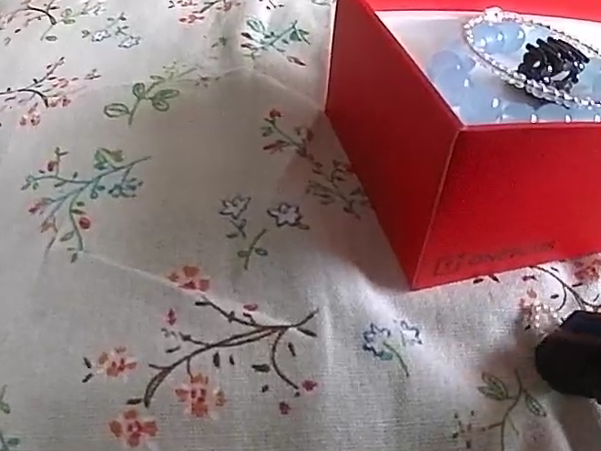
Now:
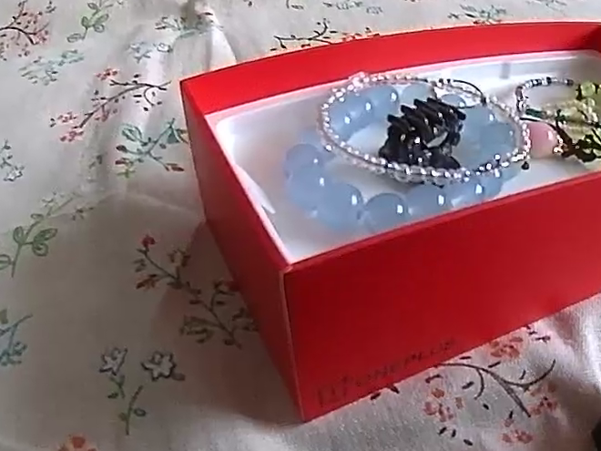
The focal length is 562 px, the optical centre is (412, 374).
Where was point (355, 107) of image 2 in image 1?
[490, 34]
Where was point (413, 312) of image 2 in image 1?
[535, 203]
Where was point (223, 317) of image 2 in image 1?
[342, 190]
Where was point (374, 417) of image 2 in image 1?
[477, 299]
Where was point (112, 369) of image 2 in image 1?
[233, 213]
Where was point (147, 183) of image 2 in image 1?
[272, 68]
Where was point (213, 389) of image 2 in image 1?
[333, 244]
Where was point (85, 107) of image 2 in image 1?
out of view
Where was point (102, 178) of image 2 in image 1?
[227, 56]
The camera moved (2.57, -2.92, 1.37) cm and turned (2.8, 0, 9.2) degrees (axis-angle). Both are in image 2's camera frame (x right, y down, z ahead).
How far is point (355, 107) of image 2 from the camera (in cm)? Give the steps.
Match in image 1: (490, 34)
Lens distortion: too large to triangulate
Depth by eye ≈ 15.6 cm
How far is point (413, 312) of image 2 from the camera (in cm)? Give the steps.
Match in image 1: (535, 203)
Lens distortion: too large to triangulate
Depth by eye ≈ 13.3 cm
